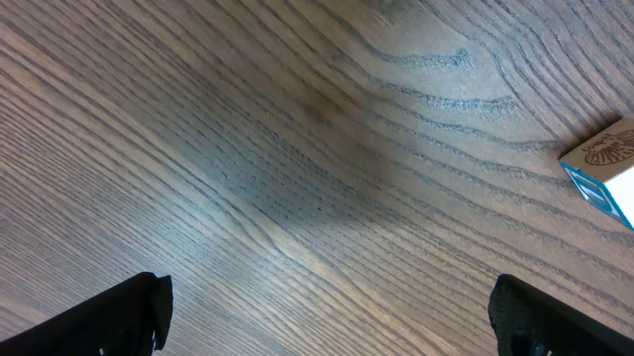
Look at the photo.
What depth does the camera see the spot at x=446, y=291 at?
Approximately 182 mm.
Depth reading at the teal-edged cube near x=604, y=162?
Approximately 128 mm.
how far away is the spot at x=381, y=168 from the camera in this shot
Approximately 157 mm.
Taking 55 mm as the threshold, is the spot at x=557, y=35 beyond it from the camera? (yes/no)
Yes.
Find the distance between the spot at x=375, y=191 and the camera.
Approximately 162 mm.
